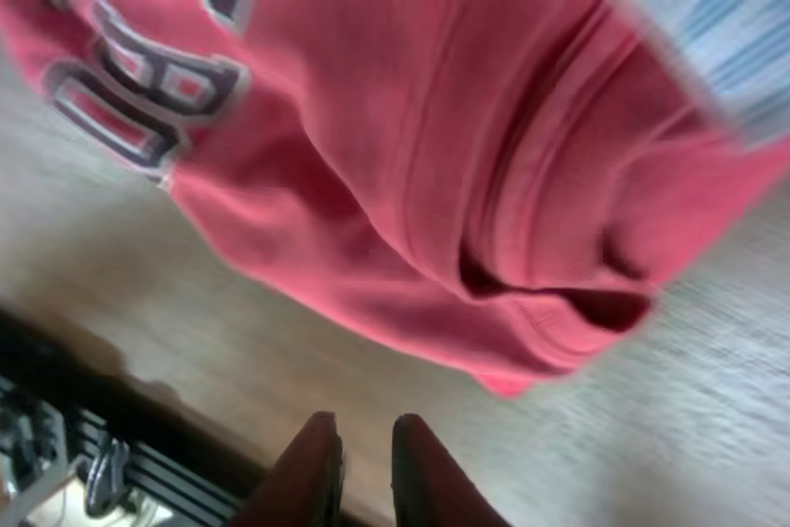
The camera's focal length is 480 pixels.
What two moves in the plane at right angles to the fingers would put the TCP in line with the T-shirt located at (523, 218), in cm? Just the number. Positive means right and up. -> 3.7, 3.4
How far ahead, along the approach direction, is the T-shirt from the gripper fingers, in cm? Just the number. -> 3.4
